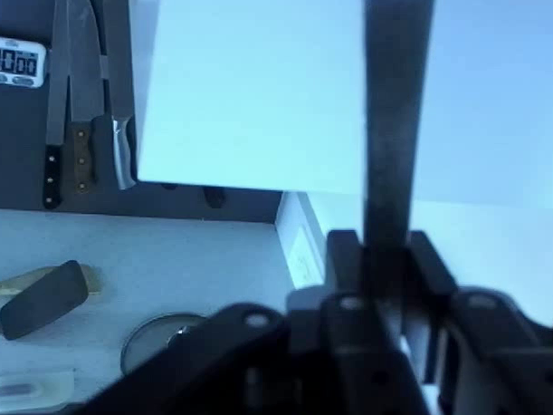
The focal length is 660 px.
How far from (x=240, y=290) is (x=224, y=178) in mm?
712

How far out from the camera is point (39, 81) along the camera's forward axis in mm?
899

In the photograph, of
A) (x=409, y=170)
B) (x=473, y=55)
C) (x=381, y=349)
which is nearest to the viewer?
(x=381, y=349)

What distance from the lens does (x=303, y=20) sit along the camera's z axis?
0.814 ft

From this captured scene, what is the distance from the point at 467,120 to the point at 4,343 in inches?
27.39

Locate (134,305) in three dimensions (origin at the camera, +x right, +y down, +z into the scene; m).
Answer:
(-0.196, 0.135, 0.908)

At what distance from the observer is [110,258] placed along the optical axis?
0.977m

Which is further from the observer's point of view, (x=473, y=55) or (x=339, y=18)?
(x=473, y=55)

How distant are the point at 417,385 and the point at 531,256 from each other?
0.470 meters

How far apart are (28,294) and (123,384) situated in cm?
79.6

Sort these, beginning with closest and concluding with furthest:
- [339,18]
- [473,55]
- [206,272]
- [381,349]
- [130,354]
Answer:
1. [381,349]
2. [339,18]
3. [473,55]
4. [130,354]
5. [206,272]

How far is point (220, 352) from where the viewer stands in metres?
0.110

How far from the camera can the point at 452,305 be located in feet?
0.424

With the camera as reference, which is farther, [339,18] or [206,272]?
[206,272]

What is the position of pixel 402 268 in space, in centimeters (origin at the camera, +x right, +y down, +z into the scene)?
(2.9, 1.4, 15.7)

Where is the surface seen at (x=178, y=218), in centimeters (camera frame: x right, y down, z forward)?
(-16.1, 1.9, 108.5)

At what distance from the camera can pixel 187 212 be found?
108.0 centimetres

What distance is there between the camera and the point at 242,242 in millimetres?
1079

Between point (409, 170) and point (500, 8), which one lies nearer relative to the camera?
point (409, 170)

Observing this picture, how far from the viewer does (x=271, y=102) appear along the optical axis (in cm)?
26.7

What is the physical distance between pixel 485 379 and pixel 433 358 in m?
0.032

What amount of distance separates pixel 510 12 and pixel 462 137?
5.8 centimetres

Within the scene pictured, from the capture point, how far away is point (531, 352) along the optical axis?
10.6 centimetres
